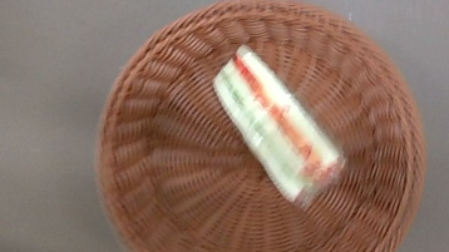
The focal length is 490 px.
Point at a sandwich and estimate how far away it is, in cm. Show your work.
Position in the image: (279, 124)
Edges: (249, 147), (300, 104)
Span in the image = sqrt((300 - 249)^2 + (147 - 104)^2) = 67 px
Physical span: about 5.3 cm
Distance = focal length * physical span / span in the image = 490 * 5.3 / 67 = 38.8 cm
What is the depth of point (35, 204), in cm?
50.2
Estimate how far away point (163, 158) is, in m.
0.481
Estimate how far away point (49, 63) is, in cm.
48.2
